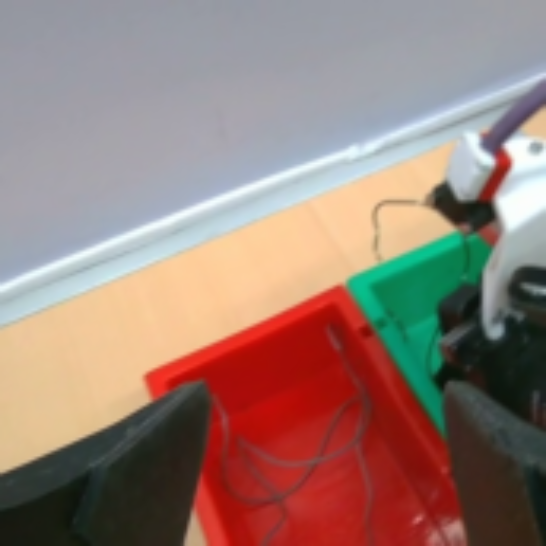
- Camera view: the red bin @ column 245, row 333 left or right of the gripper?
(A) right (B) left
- (B)
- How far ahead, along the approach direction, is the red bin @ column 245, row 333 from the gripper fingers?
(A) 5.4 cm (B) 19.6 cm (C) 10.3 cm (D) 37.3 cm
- (C)
